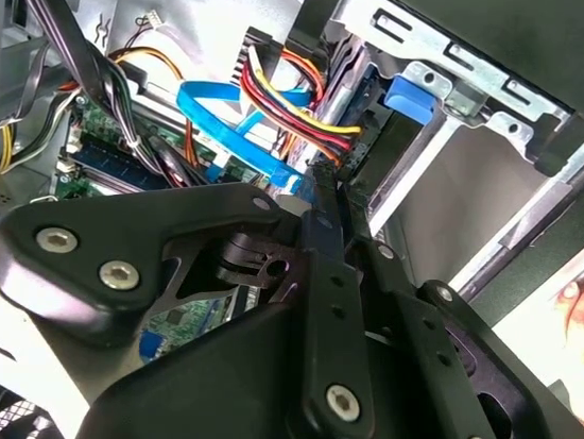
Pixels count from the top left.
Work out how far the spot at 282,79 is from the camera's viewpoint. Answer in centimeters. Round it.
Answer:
29 centimeters.
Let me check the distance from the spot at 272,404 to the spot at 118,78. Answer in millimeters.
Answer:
219 millimeters.
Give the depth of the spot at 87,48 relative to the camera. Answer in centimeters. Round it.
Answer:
18 centimeters.
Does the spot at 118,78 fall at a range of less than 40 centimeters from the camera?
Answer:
Yes.
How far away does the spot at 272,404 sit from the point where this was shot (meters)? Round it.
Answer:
0.07 meters.
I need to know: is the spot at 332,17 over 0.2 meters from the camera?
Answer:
No.
